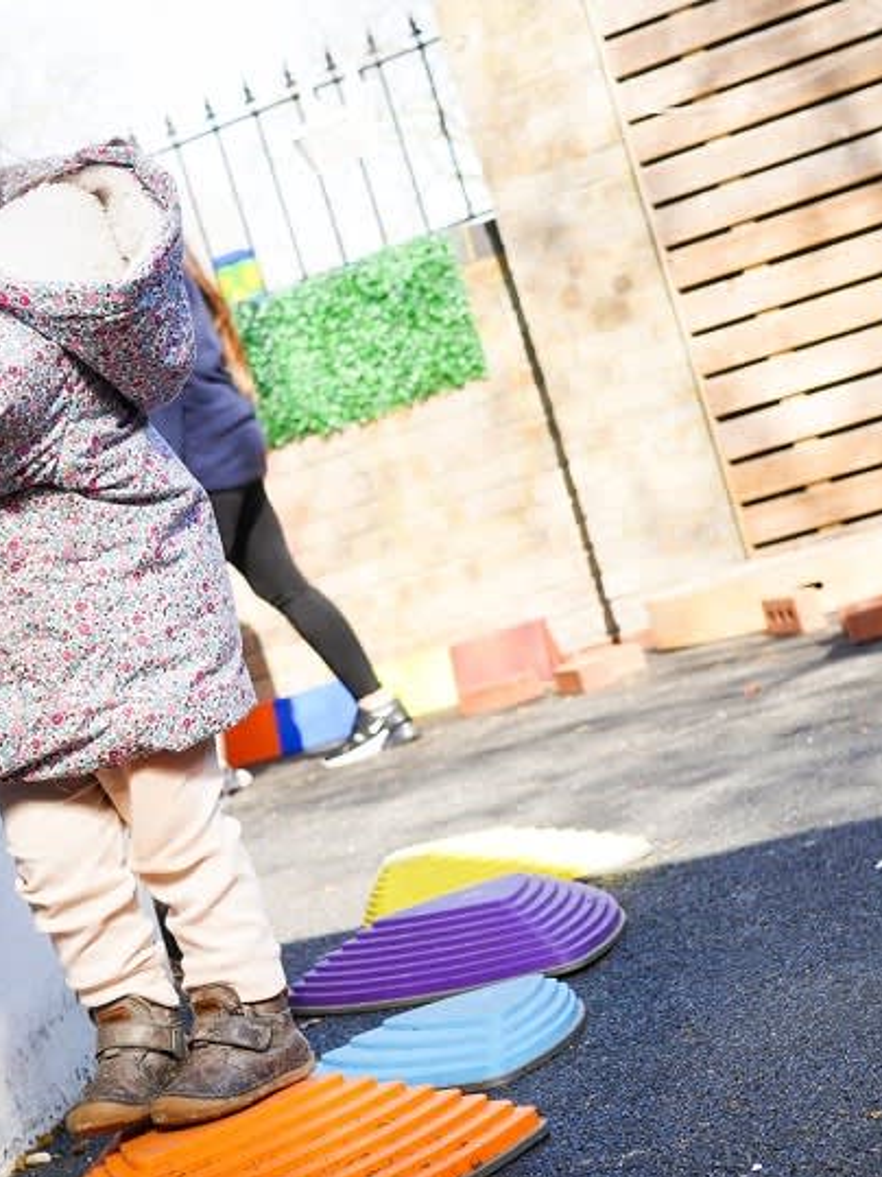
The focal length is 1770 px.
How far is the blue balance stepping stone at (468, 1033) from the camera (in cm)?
237.9
